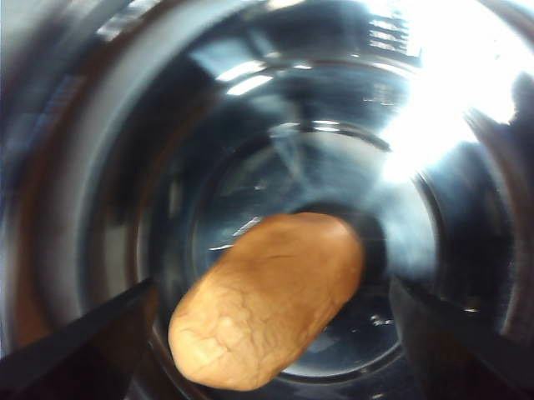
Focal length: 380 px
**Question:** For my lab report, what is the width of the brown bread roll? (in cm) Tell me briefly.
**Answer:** I'd estimate 4.6 cm.

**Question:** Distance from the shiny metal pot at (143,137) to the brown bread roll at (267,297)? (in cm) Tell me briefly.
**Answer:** Roughly 10.1 cm in a straight line.

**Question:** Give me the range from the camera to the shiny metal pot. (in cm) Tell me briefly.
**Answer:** 18.2 cm from the camera.

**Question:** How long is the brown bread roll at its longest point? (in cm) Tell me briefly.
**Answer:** It comes to about 8.6 cm.

